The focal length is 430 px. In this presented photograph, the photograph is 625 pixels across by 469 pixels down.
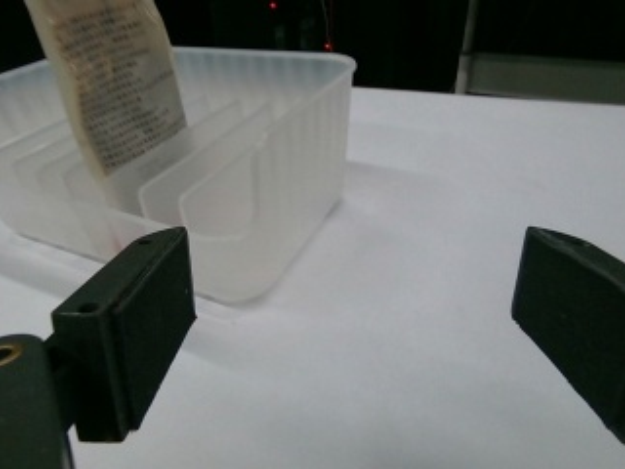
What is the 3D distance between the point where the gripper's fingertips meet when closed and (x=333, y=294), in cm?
11.7

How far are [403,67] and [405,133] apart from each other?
1.498m

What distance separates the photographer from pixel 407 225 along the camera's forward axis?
27.0 cm

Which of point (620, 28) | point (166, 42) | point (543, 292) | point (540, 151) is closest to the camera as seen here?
point (543, 292)

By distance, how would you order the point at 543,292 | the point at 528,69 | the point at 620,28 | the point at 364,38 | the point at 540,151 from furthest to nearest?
the point at 364,38 > the point at 528,69 > the point at 620,28 > the point at 540,151 > the point at 543,292

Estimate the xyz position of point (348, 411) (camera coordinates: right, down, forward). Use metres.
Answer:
(0.015, 0.073, 0.174)

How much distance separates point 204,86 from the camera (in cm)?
30.7

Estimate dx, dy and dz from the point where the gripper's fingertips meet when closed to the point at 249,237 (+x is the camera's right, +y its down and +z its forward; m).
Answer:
(-0.038, -0.005, 0.076)

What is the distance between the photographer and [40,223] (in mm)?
263

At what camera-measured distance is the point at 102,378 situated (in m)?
0.067

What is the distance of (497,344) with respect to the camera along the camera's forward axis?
0.635ft

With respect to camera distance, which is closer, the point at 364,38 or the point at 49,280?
the point at 49,280

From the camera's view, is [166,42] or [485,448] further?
[166,42]

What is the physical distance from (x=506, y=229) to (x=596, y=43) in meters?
1.510

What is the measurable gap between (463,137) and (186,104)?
0.229 m

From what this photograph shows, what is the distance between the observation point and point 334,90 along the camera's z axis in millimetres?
226

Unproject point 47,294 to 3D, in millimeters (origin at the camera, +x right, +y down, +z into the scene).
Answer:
(-153, 34, 245)

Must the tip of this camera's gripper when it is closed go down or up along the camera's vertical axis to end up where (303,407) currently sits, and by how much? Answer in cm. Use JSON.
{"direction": "down", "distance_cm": 6.6}

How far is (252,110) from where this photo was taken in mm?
296

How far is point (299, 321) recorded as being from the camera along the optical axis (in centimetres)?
21.4

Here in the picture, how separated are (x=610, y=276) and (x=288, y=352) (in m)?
0.150

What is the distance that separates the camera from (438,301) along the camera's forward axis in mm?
217

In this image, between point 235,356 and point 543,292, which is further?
point 235,356

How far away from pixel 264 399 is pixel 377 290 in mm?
83

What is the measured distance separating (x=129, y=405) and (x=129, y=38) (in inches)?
8.24

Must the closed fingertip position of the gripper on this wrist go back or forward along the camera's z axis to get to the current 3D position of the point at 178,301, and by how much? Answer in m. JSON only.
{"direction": "back", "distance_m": 0.021}

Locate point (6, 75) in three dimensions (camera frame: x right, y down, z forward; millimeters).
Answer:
(-208, -109, 288)
